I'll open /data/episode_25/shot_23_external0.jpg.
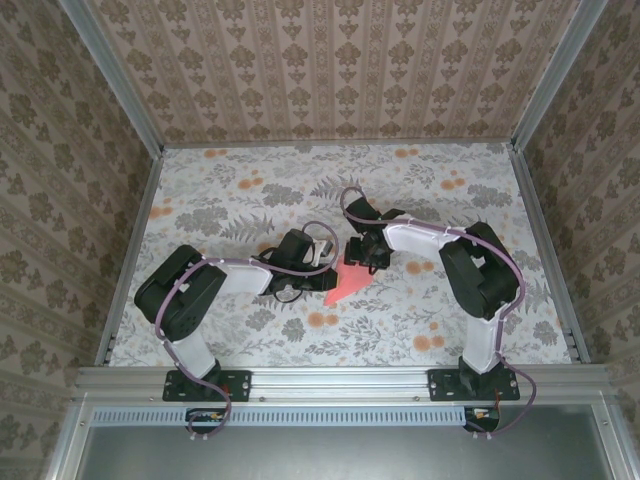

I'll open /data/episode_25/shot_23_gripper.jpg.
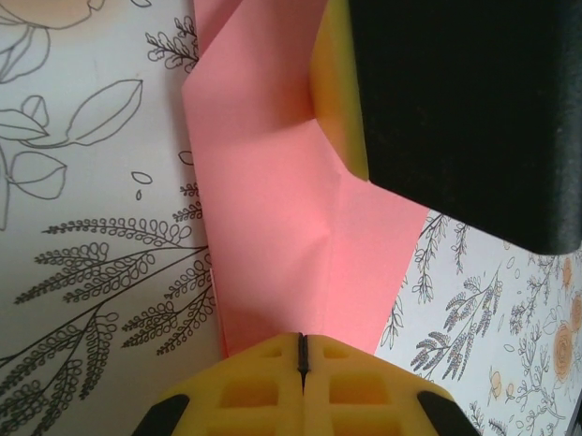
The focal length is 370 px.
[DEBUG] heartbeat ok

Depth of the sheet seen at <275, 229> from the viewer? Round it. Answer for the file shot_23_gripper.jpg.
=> about 10 cm
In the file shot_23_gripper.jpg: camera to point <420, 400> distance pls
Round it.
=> about 6 cm
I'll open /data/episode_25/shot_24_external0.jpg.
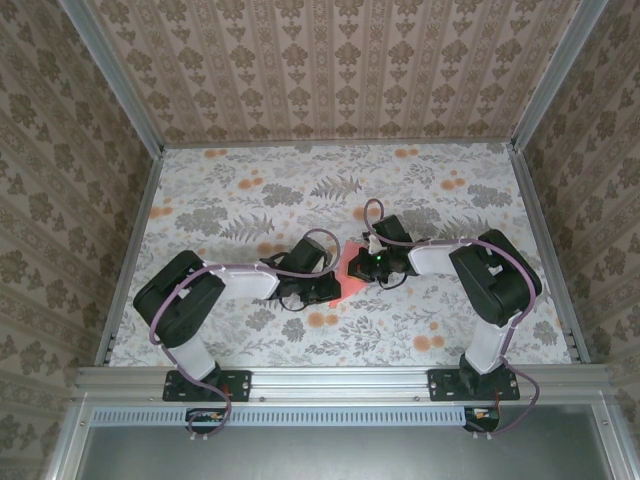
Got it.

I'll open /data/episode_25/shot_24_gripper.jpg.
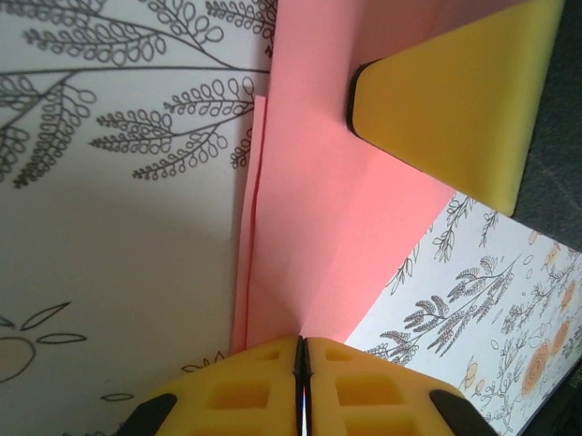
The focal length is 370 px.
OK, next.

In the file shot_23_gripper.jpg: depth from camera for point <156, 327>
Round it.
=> about 8 cm
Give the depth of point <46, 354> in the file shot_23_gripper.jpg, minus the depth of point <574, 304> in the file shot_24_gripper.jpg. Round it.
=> -19 cm
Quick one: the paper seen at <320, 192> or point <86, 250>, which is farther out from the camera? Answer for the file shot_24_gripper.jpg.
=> the paper seen at <320, 192>
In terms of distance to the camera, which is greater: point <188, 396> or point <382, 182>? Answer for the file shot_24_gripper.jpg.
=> point <382, 182>
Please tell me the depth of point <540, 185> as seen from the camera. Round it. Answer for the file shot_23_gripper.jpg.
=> about 5 cm
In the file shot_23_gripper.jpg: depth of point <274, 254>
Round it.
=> about 10 cm
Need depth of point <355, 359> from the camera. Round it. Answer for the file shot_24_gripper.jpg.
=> about 8 cm
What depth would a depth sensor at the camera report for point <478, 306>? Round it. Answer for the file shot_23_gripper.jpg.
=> about 18 cm
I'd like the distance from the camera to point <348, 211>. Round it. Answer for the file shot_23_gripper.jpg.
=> about 11 cm
